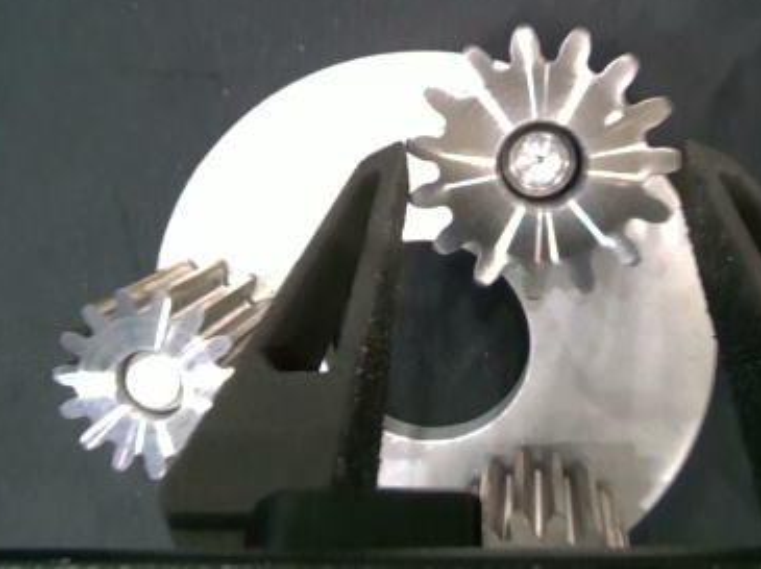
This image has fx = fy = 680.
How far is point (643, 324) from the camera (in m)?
0.152
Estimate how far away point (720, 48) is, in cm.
15.4
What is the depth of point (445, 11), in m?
0.158
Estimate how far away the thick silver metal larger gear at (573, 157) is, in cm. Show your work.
Real span ≈ 3.9 cm
Edge pixels: (440, 168), (671, 150)
Span in pixels = sqrt((671 - 440)^2 + (168 - 150)^2) = 232 px
Distance from the camera = focal length * real span / span in pixels = 680 * 3.9 / 232 = 11.4 cm
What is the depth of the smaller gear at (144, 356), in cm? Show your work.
Real span ≈ 4.6 cm
Edge pixels: (84, 448), (203, 269)
Span in pixels = sqrt((203 - 84)^2 + (448 - 269)^2) = 215 px
Distance from the camera = focal length * real span / span in pixels = 680 * 4.6 / 215 = 14.5 cm
